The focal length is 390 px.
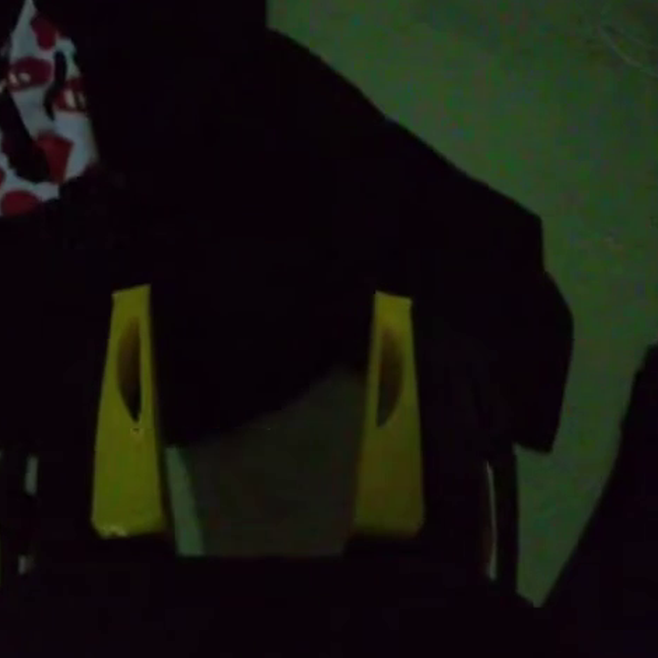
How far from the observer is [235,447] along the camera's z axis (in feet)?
0.75

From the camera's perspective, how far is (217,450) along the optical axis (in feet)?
0.73

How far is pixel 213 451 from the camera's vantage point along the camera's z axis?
220 mm

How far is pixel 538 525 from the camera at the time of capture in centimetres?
23.0

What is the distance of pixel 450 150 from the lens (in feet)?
0.92
